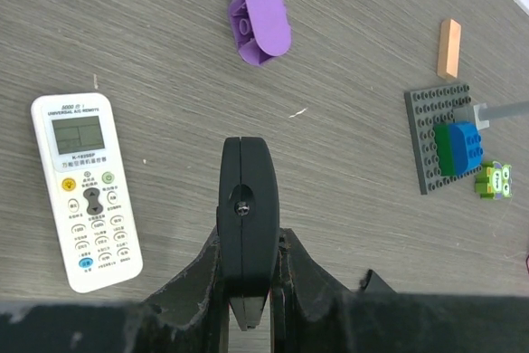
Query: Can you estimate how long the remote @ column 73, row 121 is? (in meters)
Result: 0.130 m
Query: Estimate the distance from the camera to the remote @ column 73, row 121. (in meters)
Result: 0.256 m
